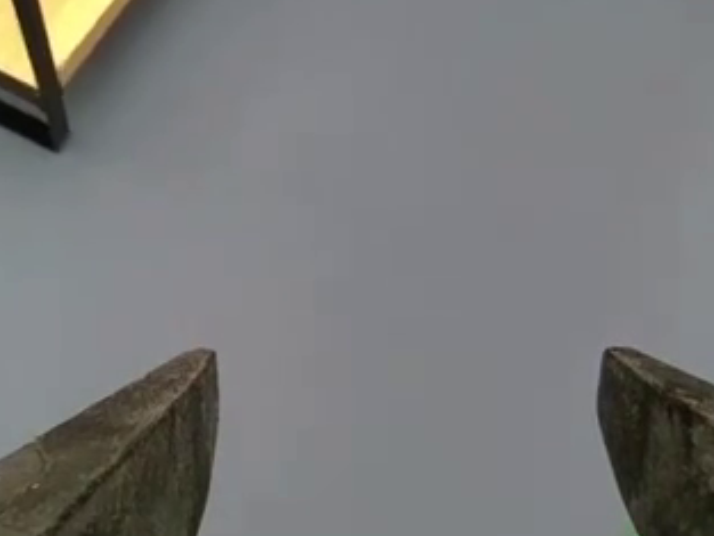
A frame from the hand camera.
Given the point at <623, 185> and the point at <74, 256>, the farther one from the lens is the point at <623, 185>.
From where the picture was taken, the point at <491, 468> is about 12 in away.
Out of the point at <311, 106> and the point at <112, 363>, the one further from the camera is the point at <311, 106>.
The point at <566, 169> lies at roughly 15 in from the camera.
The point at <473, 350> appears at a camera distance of 13 in.
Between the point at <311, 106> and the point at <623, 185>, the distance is 7 in.
